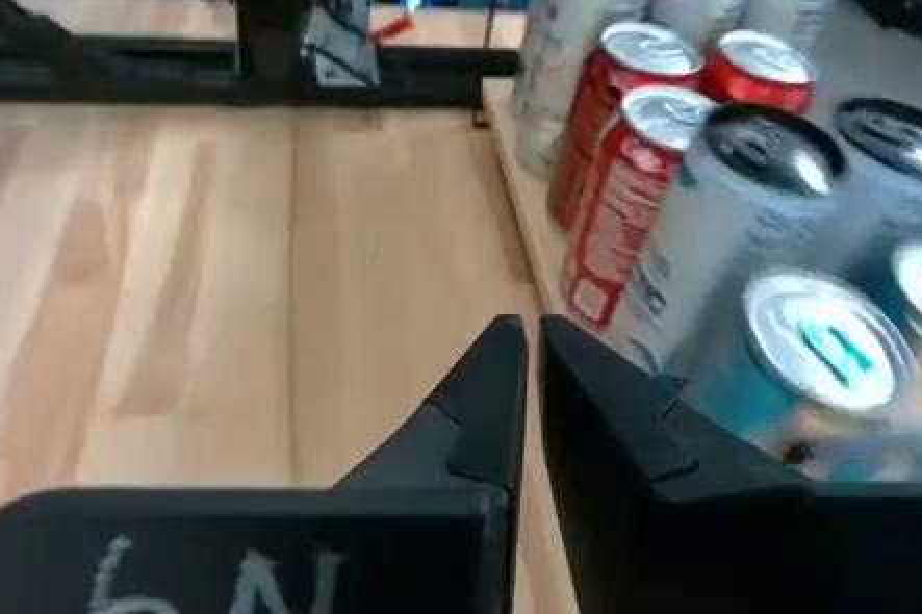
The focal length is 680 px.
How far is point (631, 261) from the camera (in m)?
0.330
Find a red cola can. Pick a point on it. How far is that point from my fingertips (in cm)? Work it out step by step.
Where the fingertips would meet: at (543, 350), depth ≈ 10.9 cm
Red cola can: at (758, 71), depth ≈ 35.4 cm
Forward = object depth − fingertip depth = 35.4 − 10.9 = 24.5 cm
Right of the fingertips ≈ 13.7 cm
Down from the fingertips ≈ -10.4 cm
Total distance = √(forward² + right² + down²) = √(24.5² + 13.7² + (-10.4)²) = 29.9 cm
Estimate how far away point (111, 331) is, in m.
0.380
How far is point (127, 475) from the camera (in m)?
0.324
